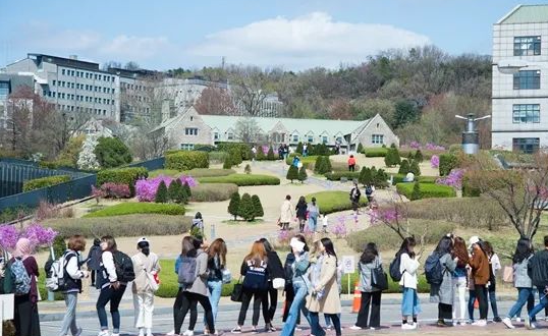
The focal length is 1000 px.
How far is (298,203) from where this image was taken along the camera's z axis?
41.1 m

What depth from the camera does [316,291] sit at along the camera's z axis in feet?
50.5

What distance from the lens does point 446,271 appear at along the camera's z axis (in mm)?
17413

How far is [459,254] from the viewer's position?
17550 millimetres

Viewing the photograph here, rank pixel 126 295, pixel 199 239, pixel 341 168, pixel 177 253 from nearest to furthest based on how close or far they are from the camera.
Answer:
pixel 199 239, pixel 126 295, pixel 177 253, pixel 341 168

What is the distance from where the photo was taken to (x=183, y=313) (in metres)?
16.0

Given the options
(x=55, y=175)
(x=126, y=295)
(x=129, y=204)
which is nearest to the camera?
(x=126, y=295)

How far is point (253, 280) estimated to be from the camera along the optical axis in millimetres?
16844

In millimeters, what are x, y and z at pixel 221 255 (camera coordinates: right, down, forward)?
(-870, 1444, 16626)

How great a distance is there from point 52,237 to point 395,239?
12.5 metres

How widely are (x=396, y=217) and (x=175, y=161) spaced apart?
36.5 metres

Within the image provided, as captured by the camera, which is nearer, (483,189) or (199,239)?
(199,239)

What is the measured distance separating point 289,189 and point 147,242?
42571 mm

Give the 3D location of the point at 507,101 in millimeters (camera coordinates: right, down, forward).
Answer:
(14708, -4197, 62902)

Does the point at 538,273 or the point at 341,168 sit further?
the point at 341,168

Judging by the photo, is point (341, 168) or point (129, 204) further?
point (341, 168)

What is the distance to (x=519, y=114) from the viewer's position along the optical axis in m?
62.6

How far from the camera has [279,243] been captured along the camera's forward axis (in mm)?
37175

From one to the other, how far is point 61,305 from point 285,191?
35.3 metres

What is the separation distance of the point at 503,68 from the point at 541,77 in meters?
39.3

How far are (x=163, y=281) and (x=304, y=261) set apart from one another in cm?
1169

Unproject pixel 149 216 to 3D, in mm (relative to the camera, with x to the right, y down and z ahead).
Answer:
(-5402, 2095, 43429)

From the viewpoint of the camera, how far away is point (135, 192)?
55504 millimetres
